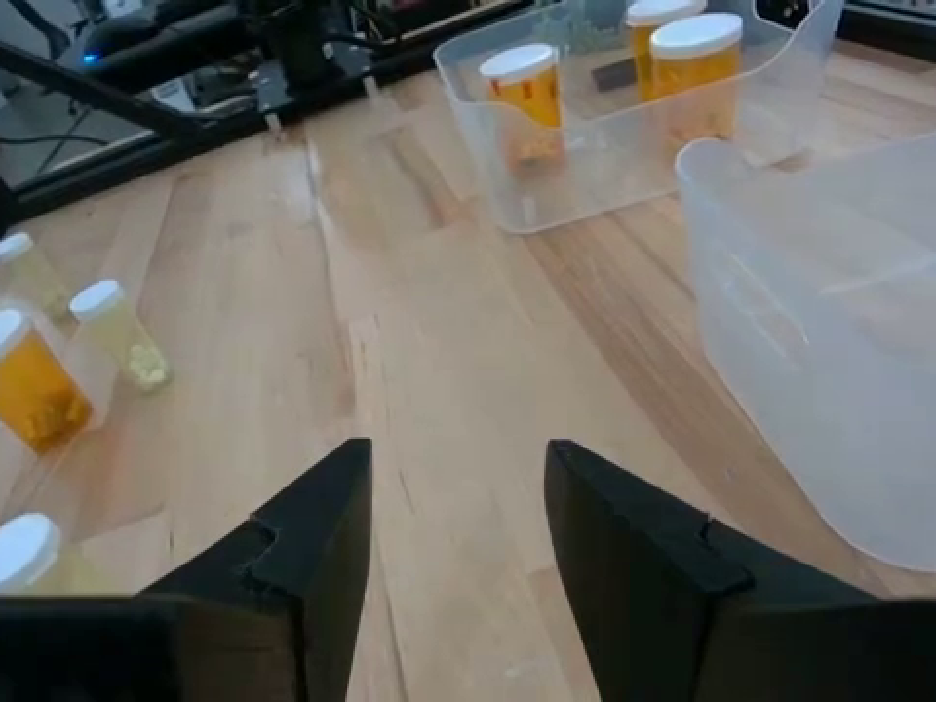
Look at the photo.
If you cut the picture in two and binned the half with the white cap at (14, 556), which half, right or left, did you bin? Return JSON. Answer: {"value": "left"}
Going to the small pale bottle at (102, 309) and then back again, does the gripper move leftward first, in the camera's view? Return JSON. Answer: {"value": "yes"}
